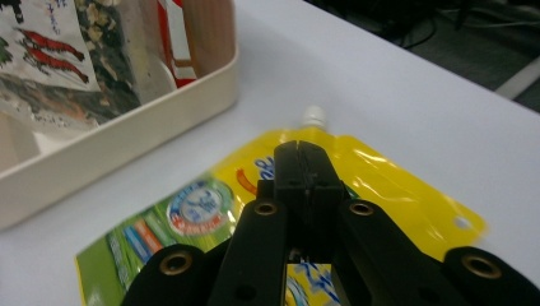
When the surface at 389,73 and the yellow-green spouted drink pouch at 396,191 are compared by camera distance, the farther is the surface at 389,73.
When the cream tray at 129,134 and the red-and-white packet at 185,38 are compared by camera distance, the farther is the cream tray.
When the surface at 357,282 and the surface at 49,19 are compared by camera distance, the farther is the surface at 49,19.
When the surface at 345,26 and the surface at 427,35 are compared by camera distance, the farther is the surface at 427,35.
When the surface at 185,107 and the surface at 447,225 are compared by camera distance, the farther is the surface at 185,107.
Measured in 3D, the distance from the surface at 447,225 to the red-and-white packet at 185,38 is 18.8 cm.
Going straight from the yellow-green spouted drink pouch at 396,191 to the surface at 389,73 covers 15.0 cm.
